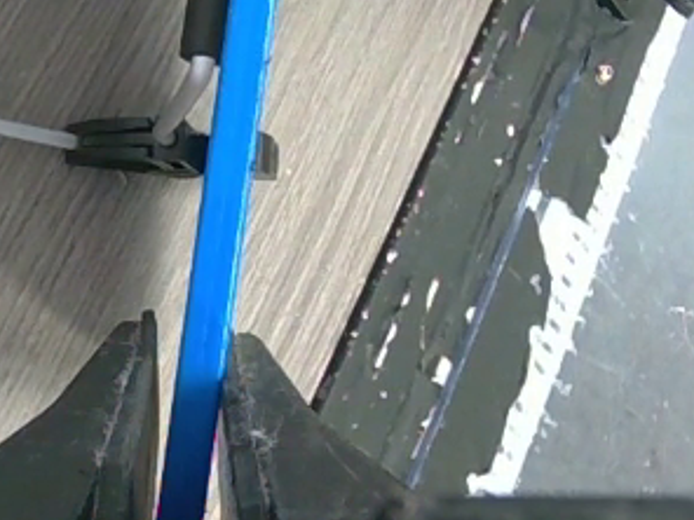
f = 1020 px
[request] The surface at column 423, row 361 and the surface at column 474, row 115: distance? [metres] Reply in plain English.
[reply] Around 0.11 m.
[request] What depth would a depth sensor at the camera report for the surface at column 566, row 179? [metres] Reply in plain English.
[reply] Close to 0.50 m.
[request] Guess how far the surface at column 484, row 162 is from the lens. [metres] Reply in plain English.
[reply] Roughly 0.46 m.
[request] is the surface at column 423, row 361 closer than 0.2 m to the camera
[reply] Nope
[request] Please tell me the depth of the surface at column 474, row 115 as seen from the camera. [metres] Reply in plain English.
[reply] About 0.46 m.
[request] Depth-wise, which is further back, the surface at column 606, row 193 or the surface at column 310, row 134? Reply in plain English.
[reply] My answer is the surface at column 606, row 193.
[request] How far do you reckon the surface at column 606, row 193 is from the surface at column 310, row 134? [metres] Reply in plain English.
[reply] It comes to 0.20 m.
